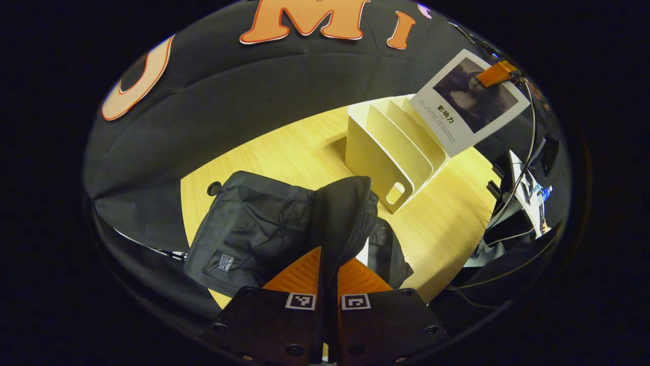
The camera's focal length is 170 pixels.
how far away is the bag near (264, 229) from the camera in this shot
Measure in mm.
=> 318 millimetres
Using depth, how far is the table near (442, 223) from the bag near (264, 229) (mm)?
=> 479 millimetres
is the table near (442, 223) further away than 640 millimetres from cam
Yes or no?
=> No
How far apart, point to point, are the spot at (225, 141) and the spot at (297, 299) (mm)?
=> 583 millimetres
Is it the spot at (225, 141) or the spot at (297, 299) that's farther from the camera?
=> The spot at (225, 141)
how far between the spot at (313, 294) and the spot at (413, 219)
Measure in mm.
=> 402 millimetres
